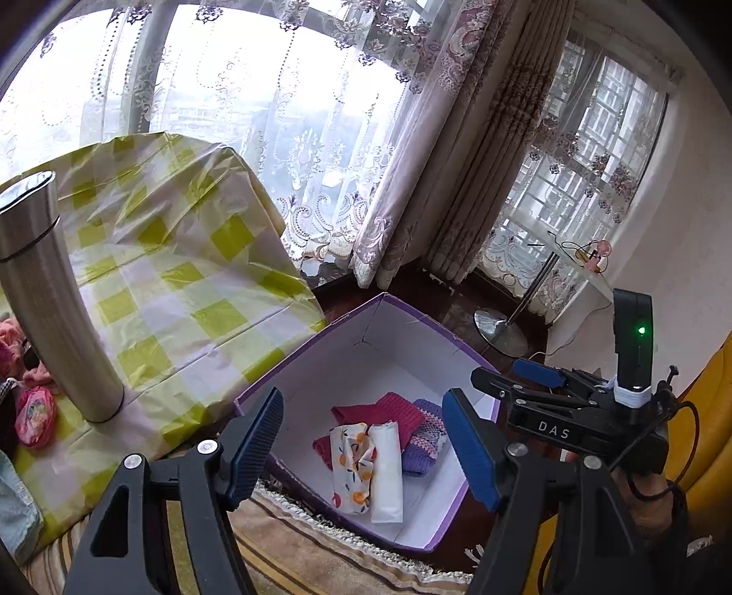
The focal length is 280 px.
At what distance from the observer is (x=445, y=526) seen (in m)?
0.210

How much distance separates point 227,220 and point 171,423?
0.961 feet

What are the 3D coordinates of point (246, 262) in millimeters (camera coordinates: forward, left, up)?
(377, 165, 77)

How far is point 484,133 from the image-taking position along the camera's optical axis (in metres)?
1.264

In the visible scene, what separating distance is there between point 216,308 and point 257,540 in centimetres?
28.1

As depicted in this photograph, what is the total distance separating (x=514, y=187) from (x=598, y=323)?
0.976 meters

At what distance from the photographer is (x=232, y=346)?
299 mm

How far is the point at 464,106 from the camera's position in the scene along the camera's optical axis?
0.829 meters

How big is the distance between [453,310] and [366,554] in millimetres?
1688

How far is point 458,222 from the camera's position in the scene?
159.7 centimetres

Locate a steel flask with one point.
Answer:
(50, 301)

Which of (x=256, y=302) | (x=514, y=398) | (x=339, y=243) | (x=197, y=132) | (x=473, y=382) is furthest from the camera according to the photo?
(x=339, y=243)

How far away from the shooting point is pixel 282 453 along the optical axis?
1.057 feet

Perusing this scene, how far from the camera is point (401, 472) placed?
1.110 feet

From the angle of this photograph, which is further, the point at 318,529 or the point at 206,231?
the point at 206,231

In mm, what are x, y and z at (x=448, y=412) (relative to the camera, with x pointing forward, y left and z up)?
(106, -35, -39)

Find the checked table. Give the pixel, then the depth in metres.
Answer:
[192, 274], 0.360 metres

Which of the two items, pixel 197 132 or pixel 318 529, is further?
pixel 197 132

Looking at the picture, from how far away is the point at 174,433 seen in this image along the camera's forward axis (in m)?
0.204
